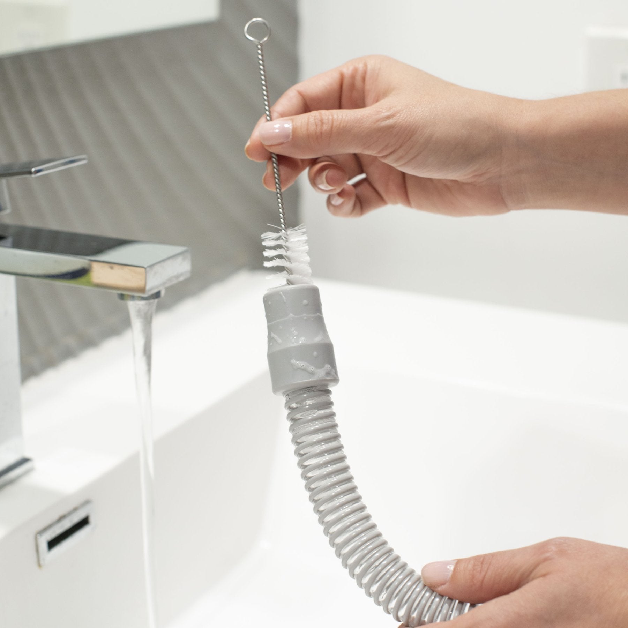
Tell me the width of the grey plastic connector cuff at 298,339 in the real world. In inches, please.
It's about 1.0 in across.
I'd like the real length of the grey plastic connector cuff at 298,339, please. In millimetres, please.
It's 43 mm long.
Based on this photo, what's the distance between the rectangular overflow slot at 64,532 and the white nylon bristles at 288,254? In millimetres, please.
194 mm
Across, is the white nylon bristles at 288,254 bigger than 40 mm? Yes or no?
No
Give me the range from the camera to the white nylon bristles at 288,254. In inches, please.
That's 19.1 in.
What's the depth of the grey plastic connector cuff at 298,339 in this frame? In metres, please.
Depth: 0.467 m.
